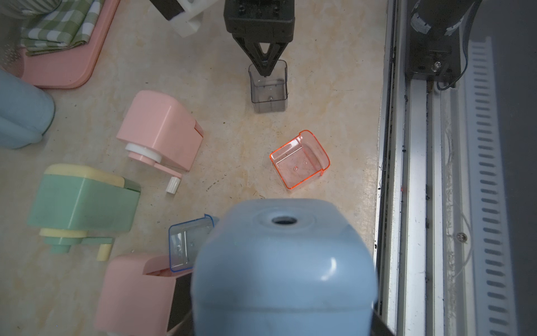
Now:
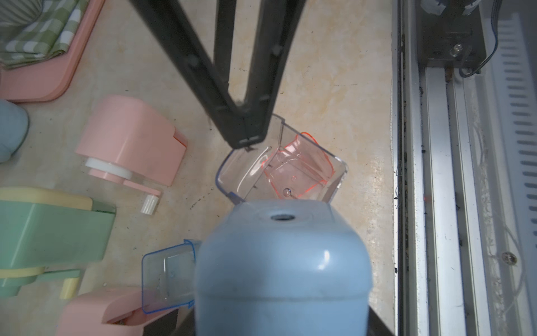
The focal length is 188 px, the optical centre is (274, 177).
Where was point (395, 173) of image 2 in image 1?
[380, 168]
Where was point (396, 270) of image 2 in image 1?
[376, 246]
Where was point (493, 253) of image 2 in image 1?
[450, 233]
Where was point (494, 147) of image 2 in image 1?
[460, 149]
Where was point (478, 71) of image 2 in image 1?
[453, 85]
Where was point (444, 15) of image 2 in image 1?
[429, 34]
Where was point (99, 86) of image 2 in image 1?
[120, 77]
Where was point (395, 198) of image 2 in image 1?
[379, 188]
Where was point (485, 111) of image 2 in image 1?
[455, 120]
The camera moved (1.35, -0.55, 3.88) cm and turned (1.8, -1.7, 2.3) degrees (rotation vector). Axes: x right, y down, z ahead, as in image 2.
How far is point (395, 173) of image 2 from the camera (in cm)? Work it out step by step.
In image 1: (380, 168)
Lens distortion: small
Corrected for the turn = (380, 168) rotated by (-1.8, 1.7, -2.3) degrees = (387, 169)
Disparity in x = 387 - 395 = -8 px, too small to triangulate
Depth: about 20.3 cm
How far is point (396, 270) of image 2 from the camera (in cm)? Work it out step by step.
In image 1: (376, 246)
Lens distortion: small, but non-square pixels can throw off triangulation
Depth: about 17.7 cm
